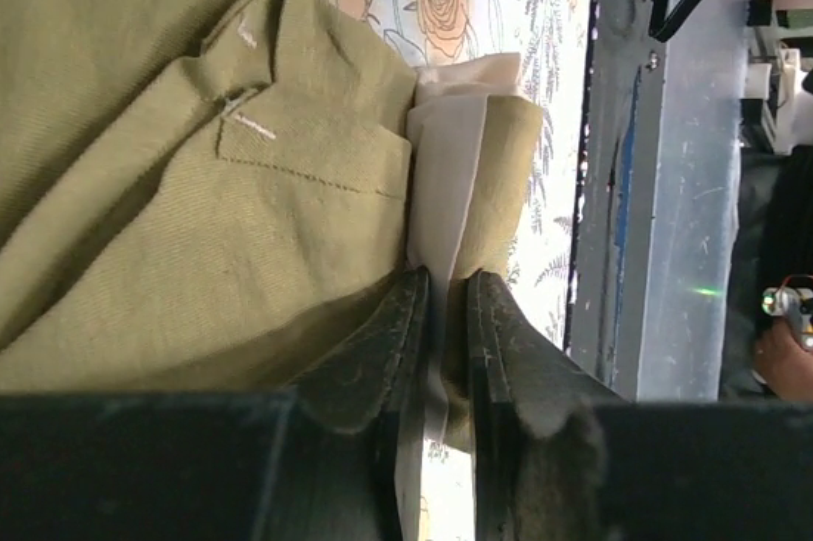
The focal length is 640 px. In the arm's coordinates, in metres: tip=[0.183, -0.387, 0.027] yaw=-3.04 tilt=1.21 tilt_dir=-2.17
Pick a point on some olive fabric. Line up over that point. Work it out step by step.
Olive fabric: pixel (123, 152)
Spot straight below the gripper: (436, 284)
Gap right in the picture: about -0.076 m
Gap up in the picture: about 0.031 m
Picture right, in the arm's axes = (cos(yaw), sin(yaw)) = (cos(-3.04), sin(-3.04)) = (-0.995, -0.101)
Picture up, in the arm's axes = (-sin(yaw), cos(yaw)) = (0.101, -0.995)
Move = gap right * picture right + gap up * picture up = -0.076 * (-0.995, -0.101) + 0.031 * (0.101, -0.995) = (0.079, -0.023) m
Target = tip + move = (0.183, -0.387) + (0.079, -0.023) = (0.262, -0.410) m
Length of the move = sqrt(0.079^2 + (-0.023)^2) = 0.082 m
Lined up before the move (within 0.02 m)? 0.082 >= 0.02, so no
